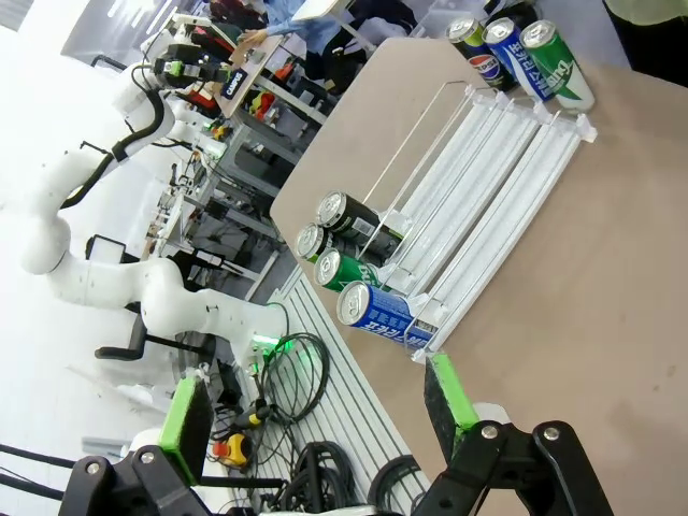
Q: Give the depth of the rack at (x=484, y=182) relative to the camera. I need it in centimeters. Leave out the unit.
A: 52.3
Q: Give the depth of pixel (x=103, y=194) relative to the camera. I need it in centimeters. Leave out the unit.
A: 239.5
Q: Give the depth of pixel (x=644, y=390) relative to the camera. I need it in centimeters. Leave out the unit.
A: 28.4
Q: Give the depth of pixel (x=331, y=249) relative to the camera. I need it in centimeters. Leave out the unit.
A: 50.5
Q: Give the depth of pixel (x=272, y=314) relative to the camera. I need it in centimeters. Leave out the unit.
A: 104.9
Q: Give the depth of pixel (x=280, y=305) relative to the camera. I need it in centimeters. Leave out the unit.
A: 110.5
